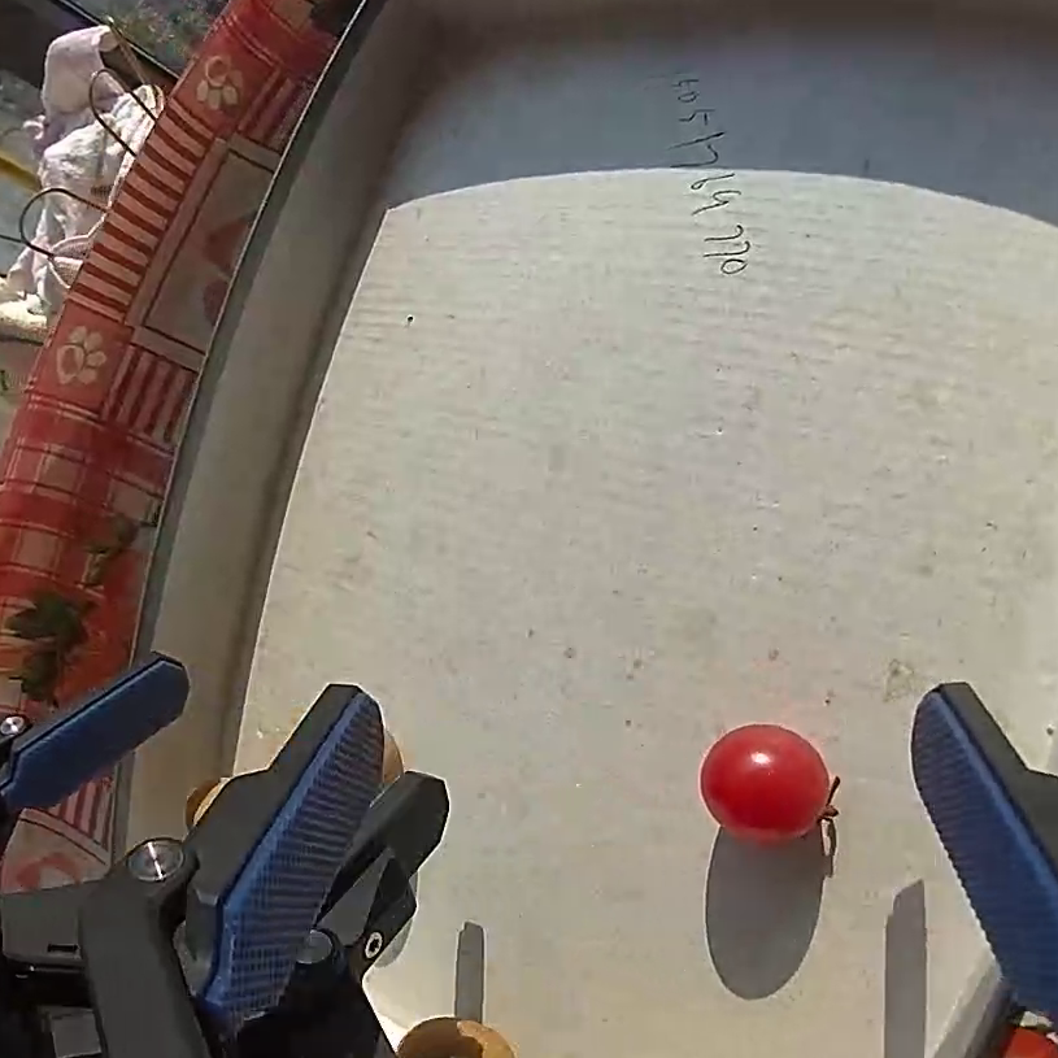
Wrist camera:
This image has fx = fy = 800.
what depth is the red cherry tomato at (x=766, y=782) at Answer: 127 millimetres
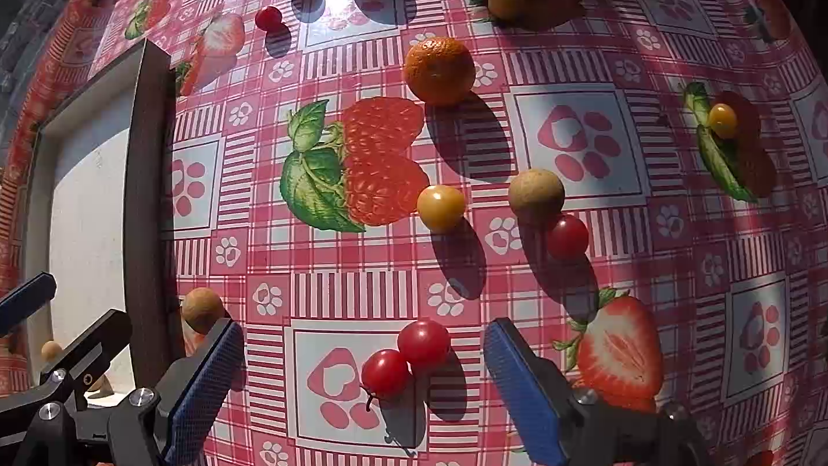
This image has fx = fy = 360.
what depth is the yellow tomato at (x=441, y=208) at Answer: 158 millimetres
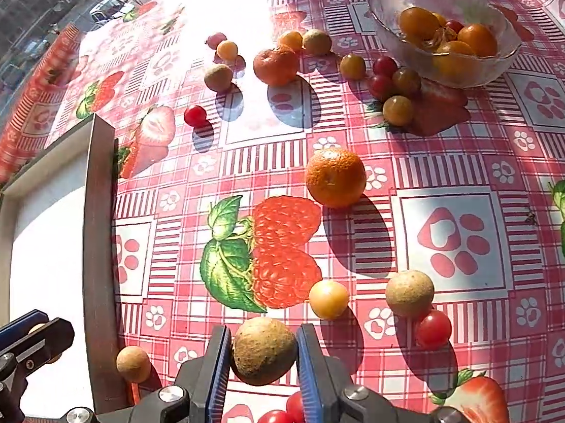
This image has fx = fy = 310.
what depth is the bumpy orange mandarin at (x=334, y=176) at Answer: 170 millimetres
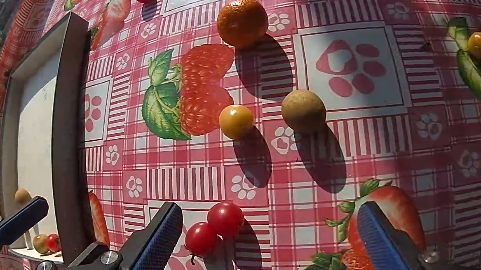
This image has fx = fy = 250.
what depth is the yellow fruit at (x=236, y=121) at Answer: 157 millimetres
